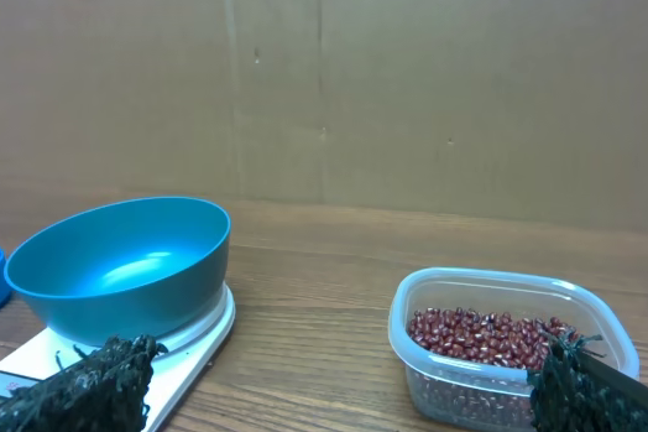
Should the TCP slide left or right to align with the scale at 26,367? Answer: Hmm, left.
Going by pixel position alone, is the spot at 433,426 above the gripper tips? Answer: No.
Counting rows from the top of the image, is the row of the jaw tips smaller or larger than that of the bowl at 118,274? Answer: The row number is larger for the jaw tips.
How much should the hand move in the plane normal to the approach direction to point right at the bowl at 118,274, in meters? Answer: The in-plane displacement from the gripper axis to the bowl at 118,274 amounts to 0.229 meters to the left and 0.145 meters down.
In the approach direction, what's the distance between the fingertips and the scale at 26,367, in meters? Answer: Estimated 0.161 meters.
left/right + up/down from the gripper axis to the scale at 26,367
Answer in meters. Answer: The gripper should go 0.254 meters to the left and 0.168 meters down.
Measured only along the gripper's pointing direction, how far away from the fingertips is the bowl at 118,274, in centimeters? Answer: 25.9 centimeters from the fingertips.
